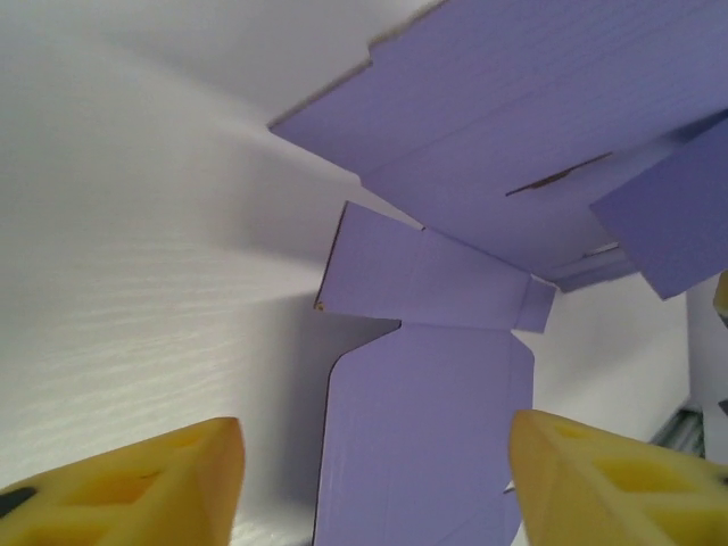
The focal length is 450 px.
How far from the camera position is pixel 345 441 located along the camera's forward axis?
18.4 centimetres

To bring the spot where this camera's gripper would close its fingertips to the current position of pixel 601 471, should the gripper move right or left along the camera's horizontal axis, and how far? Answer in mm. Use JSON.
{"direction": "right", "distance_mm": 35}

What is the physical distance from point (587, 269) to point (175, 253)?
24.8 centimetres

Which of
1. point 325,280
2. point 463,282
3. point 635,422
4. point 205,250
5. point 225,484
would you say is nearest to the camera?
point 225,484

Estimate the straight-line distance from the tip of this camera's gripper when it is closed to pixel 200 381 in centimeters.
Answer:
7.8

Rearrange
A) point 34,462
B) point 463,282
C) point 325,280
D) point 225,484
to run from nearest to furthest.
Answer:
point 225,484, point 34,462, point 325,280, point 463,282

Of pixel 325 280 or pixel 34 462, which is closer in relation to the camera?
pixel 34 462

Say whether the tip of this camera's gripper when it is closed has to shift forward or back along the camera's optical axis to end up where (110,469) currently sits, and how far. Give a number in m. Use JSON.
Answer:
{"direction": "back", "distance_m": 0.022}

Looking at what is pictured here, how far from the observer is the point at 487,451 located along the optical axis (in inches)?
10.43

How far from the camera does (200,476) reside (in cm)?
7.4

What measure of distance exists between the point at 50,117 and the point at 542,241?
21.2 centimetres

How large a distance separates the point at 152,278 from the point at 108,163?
3.6 centimetres

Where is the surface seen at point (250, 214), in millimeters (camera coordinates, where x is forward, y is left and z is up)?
(163, 40, 21)

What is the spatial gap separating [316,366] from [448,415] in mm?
92

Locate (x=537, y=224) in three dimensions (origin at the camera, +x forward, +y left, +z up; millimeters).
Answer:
(206, -82, 22)

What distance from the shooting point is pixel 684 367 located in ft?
2.199

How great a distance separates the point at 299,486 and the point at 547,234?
0.163m

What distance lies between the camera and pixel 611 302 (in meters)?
0.445

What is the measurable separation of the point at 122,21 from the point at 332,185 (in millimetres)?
91

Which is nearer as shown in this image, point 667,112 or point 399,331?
point 667,112

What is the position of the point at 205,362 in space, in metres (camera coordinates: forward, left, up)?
(0.150, 0.052, -0.030)

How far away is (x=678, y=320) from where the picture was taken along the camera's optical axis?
65.1cm

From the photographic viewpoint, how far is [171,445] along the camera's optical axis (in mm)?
79

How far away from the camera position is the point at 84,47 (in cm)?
12.5

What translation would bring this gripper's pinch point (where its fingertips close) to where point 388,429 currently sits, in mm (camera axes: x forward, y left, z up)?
(110, -11, -37)

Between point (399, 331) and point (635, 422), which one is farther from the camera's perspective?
point (635, 422)

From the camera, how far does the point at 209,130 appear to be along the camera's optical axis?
0.152 metres
